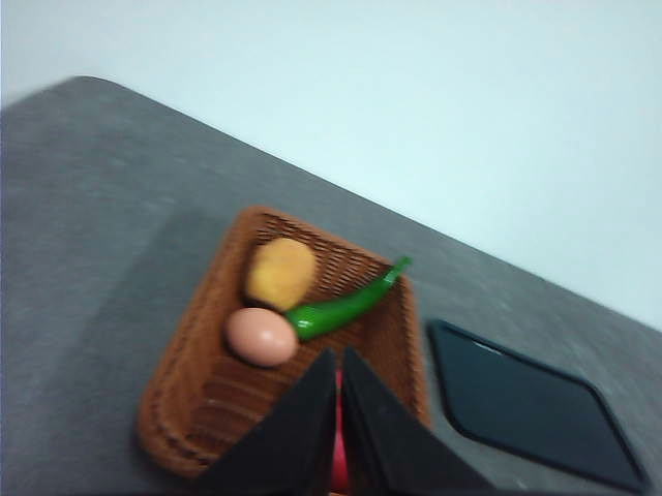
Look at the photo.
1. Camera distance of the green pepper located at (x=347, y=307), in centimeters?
About 45.3 centimeters from the camera.
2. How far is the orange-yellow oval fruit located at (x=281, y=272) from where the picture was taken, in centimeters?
Maybe 41.0 centimeters.
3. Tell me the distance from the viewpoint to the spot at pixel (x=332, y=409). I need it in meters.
The camera is 0.100 meters from the spot at pixel (x=332, y=409).
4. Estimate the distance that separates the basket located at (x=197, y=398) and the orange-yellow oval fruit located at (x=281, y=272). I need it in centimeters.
They're about 12.5 centimeters apart.
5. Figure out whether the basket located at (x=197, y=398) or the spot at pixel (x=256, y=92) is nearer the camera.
Closer: the basket located at (x=197, y=398)
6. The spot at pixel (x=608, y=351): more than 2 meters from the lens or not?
no
